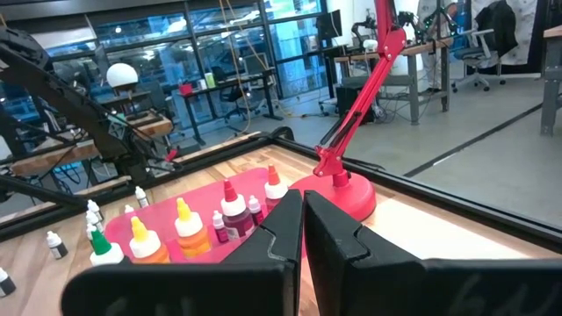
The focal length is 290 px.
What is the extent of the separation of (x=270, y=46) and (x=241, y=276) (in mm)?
4688

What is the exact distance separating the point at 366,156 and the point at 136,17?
11.543ft

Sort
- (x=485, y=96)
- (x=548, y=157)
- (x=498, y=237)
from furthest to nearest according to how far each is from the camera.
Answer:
(x=485, y=96) → (x=548, y=157) → (x=498, y=237)

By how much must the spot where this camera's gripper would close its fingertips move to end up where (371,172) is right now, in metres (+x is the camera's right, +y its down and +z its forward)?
(0.156, 0.009, 0.413)

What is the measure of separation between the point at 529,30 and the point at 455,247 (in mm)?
4610

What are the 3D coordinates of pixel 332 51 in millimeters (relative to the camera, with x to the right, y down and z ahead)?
(699, -1424, 3845)

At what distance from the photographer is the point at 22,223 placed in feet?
2.040

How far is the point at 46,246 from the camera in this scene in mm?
543

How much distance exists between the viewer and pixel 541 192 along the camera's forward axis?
5.185 ft

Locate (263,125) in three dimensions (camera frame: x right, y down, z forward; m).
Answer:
(-0.239, -0.452, 4.152)

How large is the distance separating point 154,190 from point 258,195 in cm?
32.1

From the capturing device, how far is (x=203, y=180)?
70.1cm

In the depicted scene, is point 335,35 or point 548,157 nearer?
point 548,157

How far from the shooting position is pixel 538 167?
182.8 centimetres

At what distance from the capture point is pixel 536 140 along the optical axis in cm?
217.1

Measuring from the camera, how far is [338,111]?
396.7cm

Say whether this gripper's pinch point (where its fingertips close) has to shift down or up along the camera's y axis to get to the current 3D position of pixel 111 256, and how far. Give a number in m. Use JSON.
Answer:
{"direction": "down", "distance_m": 0.097}

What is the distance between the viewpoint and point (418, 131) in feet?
9.476

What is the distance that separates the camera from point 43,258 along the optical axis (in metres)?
0.501

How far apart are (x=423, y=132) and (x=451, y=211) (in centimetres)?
269.4

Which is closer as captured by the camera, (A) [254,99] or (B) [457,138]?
(B) [457,138]

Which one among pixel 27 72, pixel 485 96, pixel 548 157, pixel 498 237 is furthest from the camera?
pixel 485 96

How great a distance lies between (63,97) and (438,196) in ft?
2.142

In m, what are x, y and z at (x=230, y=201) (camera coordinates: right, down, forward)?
(-0.066, 0.058, 0.379)

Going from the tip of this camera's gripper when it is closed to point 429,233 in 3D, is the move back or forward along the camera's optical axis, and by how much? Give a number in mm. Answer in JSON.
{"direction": "forward", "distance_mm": 251}

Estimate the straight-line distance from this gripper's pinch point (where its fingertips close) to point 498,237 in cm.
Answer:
34.0

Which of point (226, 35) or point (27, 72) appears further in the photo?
point (226, 35)
